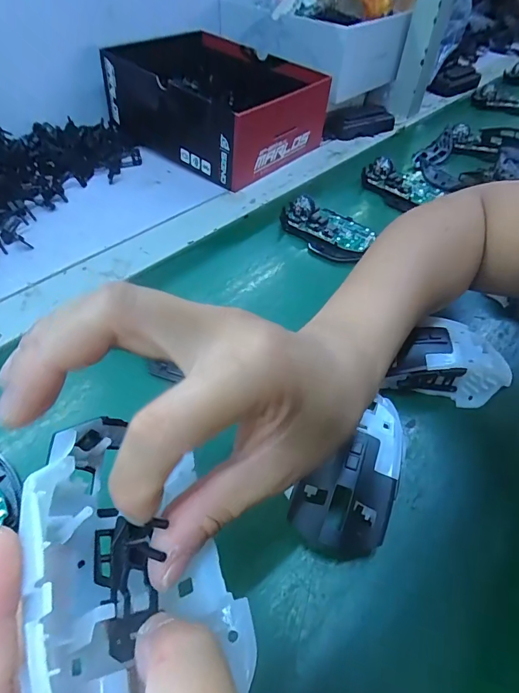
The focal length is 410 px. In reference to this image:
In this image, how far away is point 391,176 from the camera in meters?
0.505

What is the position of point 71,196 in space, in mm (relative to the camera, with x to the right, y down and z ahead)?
(-223, -178, 486)

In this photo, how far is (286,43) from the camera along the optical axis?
24.36 inches

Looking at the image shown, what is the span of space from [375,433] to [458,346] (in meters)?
0.103

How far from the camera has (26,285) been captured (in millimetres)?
378

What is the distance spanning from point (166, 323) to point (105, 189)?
1.460 ft

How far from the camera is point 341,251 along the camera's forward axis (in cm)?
41.6

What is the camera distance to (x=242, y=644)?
14.0 cm

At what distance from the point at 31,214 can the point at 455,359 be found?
0.444 m

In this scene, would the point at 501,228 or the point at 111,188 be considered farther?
the point at 111,188

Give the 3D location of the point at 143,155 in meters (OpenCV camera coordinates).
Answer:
(-0.156, -0.257, 0.553)

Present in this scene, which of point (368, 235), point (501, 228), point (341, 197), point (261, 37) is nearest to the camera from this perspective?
point (501, 228)

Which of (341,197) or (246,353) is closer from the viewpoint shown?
(246,353)

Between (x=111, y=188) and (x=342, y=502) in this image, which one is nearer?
(x=342, y=502)

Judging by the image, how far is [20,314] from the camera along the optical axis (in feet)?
1.148

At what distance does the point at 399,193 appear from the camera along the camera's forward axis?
1.608 feet

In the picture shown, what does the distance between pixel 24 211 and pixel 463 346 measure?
0.450 m

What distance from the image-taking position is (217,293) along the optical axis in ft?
1.376

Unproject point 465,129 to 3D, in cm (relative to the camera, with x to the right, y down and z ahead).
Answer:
(29.2, -30.7, 58.0)

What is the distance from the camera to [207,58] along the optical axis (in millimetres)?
635

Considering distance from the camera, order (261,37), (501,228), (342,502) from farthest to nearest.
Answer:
(261,37)
(501,228)
(342,502)

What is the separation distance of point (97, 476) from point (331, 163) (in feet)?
1.726

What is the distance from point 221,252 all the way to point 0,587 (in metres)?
0.364
